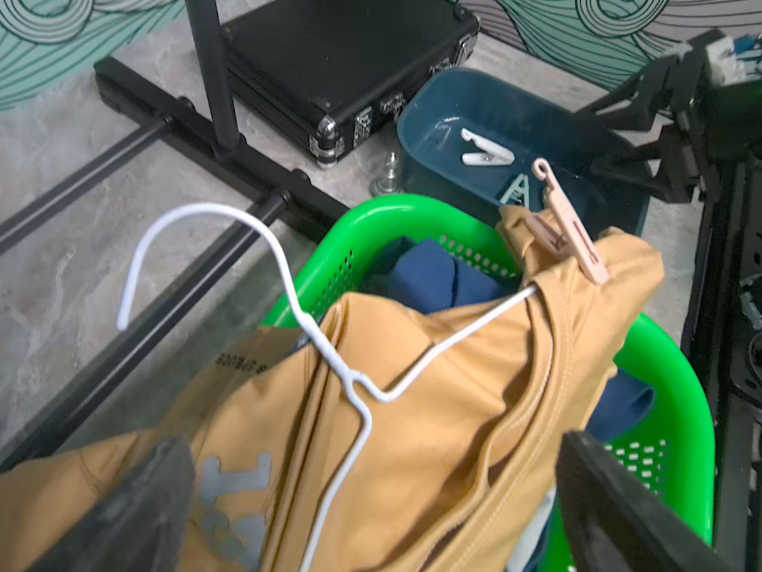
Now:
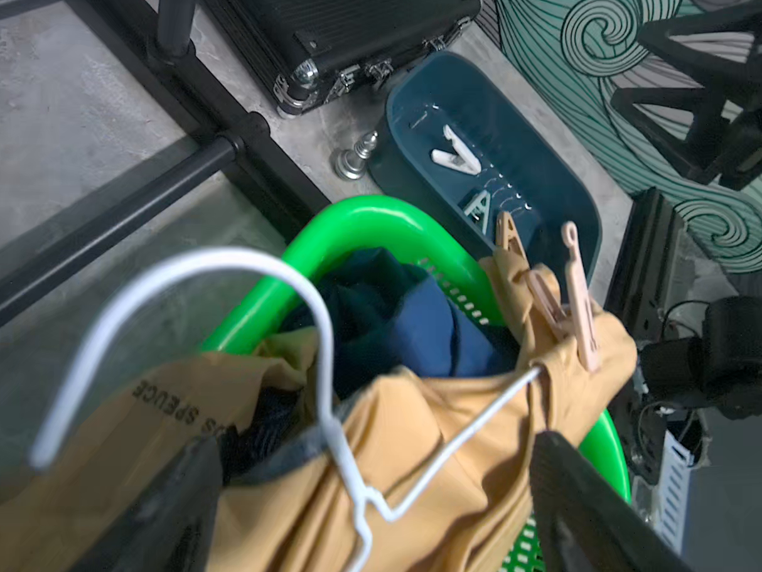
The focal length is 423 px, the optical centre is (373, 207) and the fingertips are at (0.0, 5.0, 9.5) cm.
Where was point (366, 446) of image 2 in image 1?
[345, 341]
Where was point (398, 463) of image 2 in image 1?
[394, 367]
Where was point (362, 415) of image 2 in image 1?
[337, 319]
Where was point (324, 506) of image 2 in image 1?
[320, 385]
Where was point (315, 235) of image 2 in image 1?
[336, 239]
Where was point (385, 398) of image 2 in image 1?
[356, 307]
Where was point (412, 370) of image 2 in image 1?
[410, 307]
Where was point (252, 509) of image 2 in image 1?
[266, 383]
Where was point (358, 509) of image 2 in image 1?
[348, 387]
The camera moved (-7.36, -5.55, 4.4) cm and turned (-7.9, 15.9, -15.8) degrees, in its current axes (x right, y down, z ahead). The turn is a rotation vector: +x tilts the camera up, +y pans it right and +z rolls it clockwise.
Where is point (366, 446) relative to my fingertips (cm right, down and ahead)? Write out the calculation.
Same point in image 1: (345, 341)
Lens distortion: small
Corrected for the turn = (345, 341) rotated by (7.9, -15.9, 15.8) degrees = (196, 257)
Disparity in y = 257 - 446 = -189 px
Pixels from centre = 257 - 207 = 50 px
Depth = (focal length * move down - pixels from centre * move ahead) / disparity = (423 * (-5.55) - 50 * 4.4) / (-189) = (-2347.65 - 220) / (-189) = -2567.65 / (-189) = 13.6 cm
Right of the camera: about -0.2 cm
Down from the camera: about 7.2 cm
From the fingertips = (right, down, depth) - fingertips = (-0.2, 7.2, 13.6) - (0.0, 5.0, 9.5) = (-0.2, 2.2, 4.1) cm
Would the fingertips close on that exact spot? no
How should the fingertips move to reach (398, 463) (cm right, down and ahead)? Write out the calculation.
Same point in image 1: (394, 367)
Lens distortion: small
Corrected for the turn = (394, 367) rotated by (7.9, -15.9, 15.8) degrees = (241, 292)
Disparity in y = 292 - 463 = -171 px
Pixels from centre = 292 - 207 = 85 px
Depth = (focal length * move down - pixels from centre * move ahead) / disparity = (423 * (-5.55) - 85 * 4.4) / (-171) = (-2347.65 - 374) / (-171) = -2721.65 / (-171) = 15.9 cm
Right of the camera: about 0.9 cm
Down from the camera: about 9.0 cm
From the fingertips = (right, down, depth) - fingertips = (0.9, 9.0, 15.9) - (0.0, 5.0, 9.5) = (0.9, 4.0, 6.4) cm
Would the fingertips close on that exact spot? no
